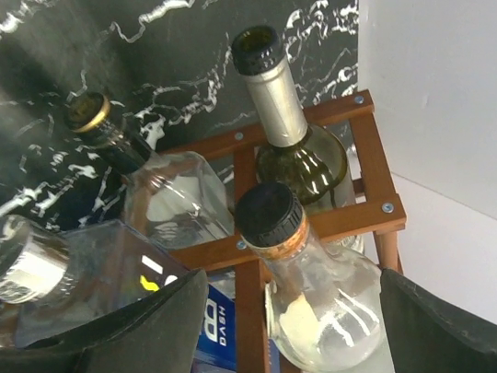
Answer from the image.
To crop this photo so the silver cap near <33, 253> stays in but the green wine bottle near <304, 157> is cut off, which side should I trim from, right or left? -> right
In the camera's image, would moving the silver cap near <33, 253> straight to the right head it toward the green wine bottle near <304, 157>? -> yes
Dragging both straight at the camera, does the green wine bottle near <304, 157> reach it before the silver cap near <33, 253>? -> no
